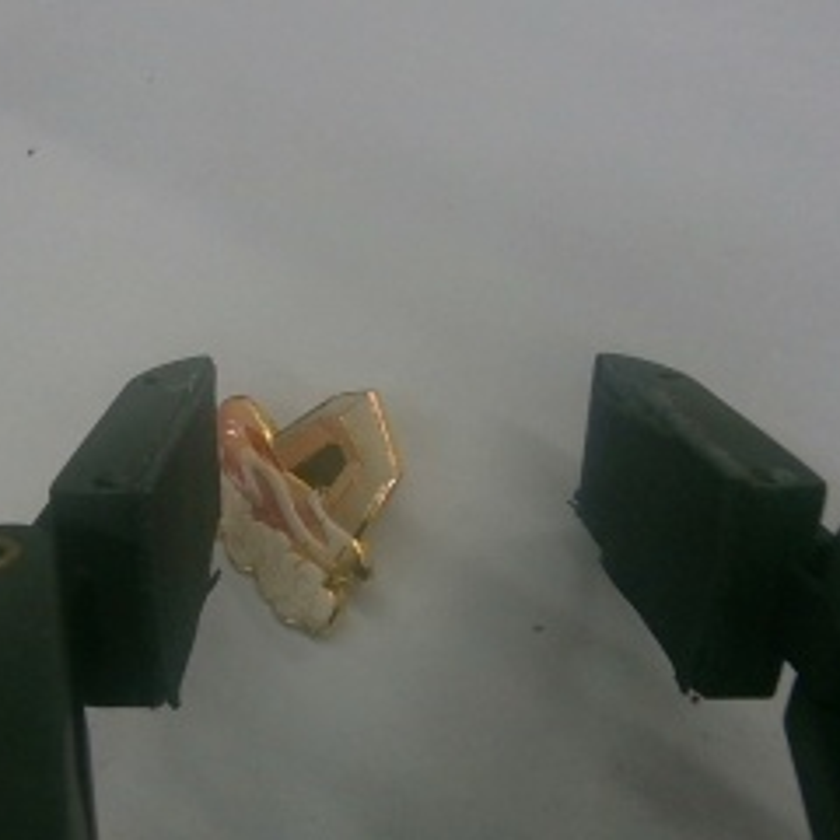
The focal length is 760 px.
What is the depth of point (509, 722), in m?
0.100
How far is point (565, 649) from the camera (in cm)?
10.3
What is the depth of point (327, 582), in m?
0.104
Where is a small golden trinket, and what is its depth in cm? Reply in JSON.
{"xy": [309, 474], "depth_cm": 10.7}
